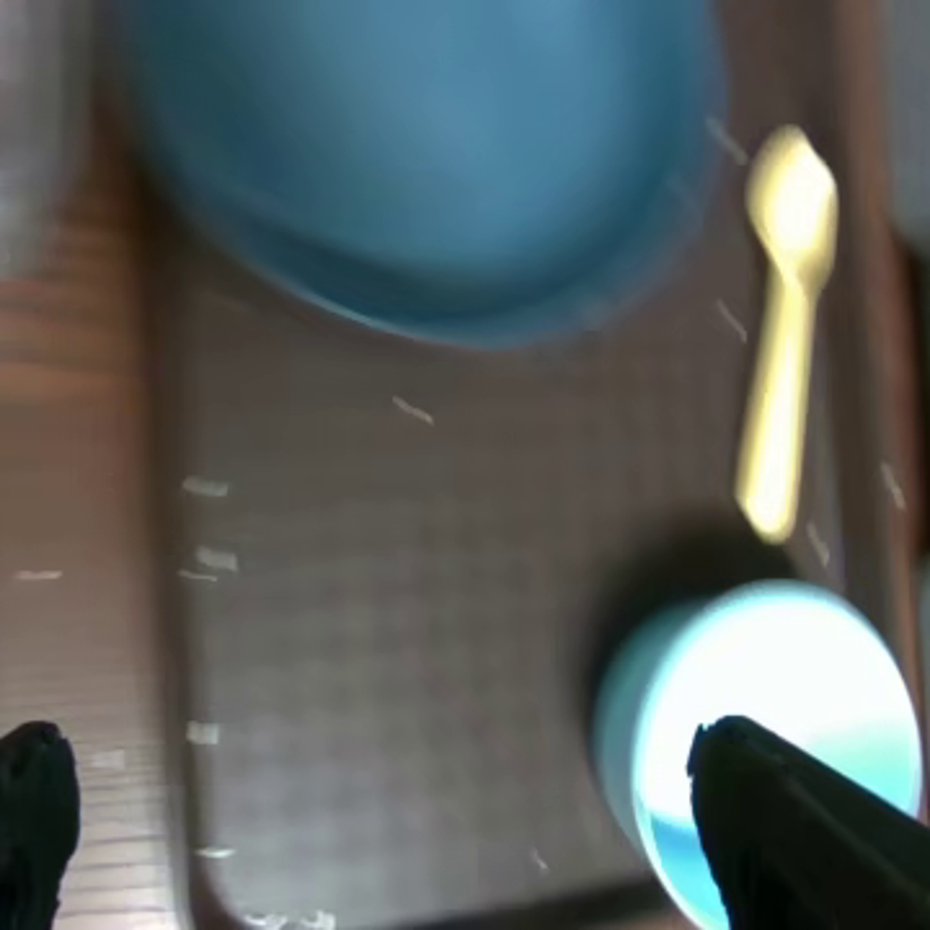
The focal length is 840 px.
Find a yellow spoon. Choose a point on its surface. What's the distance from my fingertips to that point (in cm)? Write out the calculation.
Where the fingertips would meet: pixel (369, 764), depth ≈ 9.5 cm
Yellow spoon: pixel (794, 184), depth ≈ 35.6 cm
Ahead = object depth − fingertip depth = 35.6 − 9.5 = 26.1 cm
Right of the fingertips ≈ 17.9 cm
Down from the fingertips ≈ -15.4 cm
Distance = √(ahead² + right² + down²) = √(26.1² + 17.9² + (-15.4)²) = 35.2 cm
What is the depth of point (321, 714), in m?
0.292
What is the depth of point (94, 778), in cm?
27.0
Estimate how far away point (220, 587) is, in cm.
28.4
